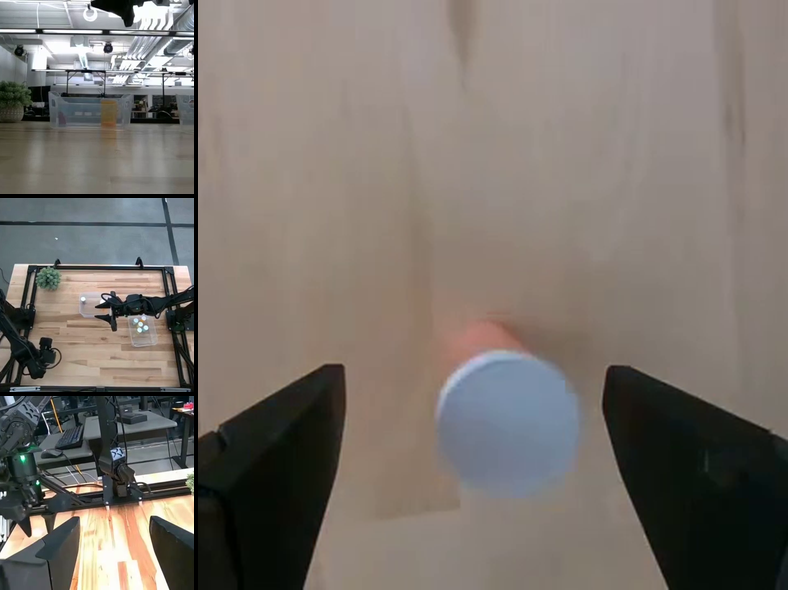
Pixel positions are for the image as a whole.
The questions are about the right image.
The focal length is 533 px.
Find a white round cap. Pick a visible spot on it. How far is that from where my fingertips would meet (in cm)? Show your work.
Where the fingertips would meet: at (486, 392), depth: about 11.0 cm
White round cap: at (508, 421), depth: about 9.6 cm
Forward = object depth - fingertip depth = 9.6 - 11.0 = -1.4 cm
Right of the fingertips: about 0.3 cm
Down from the fingertips: about 0.3 cm
Distance = sqrt(forward^2 + right^2 + down^2) = sqrt((-1.4)^2 + 0.3^2 + 0.3^2) = 1.5 cm
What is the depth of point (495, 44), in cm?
15.1
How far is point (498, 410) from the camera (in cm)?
9.6
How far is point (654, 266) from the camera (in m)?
0.157
